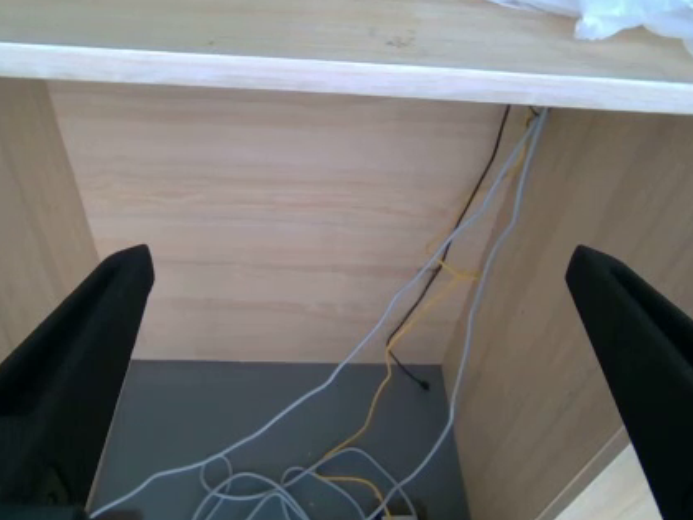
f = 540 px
whether the surface at (139,458) is farther from the viewer than the surface at (560,73) Yes
camera to the surface at (395,425) distance pls 121.1 cm
The surface at (537,496) vs the surface at (388,299): is the first one farther from the camera? No
